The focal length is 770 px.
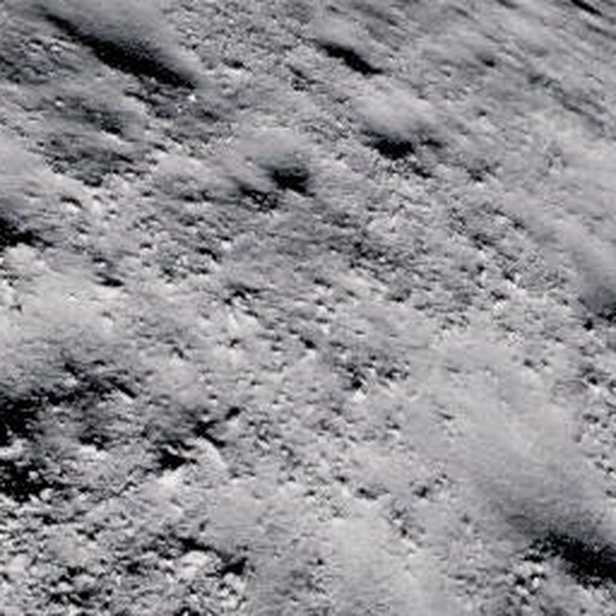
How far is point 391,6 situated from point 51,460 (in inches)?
247

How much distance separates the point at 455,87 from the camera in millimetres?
7440

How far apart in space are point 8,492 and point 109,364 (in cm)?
76

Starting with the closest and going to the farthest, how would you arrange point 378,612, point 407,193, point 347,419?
1. point 378,612
2. point 347,419
3. point 407,193

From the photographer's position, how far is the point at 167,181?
14.7 ft

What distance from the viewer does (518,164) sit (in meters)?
7.20

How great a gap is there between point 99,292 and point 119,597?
1.39m

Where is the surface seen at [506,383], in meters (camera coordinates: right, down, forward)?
(1.24, 0.44, 5.29)

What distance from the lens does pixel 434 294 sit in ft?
17.6

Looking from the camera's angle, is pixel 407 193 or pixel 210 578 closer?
pixel 210 578

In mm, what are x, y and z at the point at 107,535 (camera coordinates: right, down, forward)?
(-827, 895, 3199)

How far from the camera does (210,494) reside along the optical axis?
3.58 metres

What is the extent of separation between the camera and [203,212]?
452 centimetres

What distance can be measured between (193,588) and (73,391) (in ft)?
3.14

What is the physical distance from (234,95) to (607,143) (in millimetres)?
5003

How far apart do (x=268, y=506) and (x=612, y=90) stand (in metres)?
8.13

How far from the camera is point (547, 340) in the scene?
5.84 m

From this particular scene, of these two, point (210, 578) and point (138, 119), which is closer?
point (210, 578)

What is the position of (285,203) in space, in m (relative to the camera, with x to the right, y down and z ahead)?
(-0.17, -0.70, 5.02)

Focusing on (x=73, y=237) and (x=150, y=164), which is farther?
(x=150, y=164)

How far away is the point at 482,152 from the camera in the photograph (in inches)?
274

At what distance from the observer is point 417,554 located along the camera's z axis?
4110mm

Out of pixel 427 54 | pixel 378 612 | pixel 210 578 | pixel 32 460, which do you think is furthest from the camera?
pixel 427 54
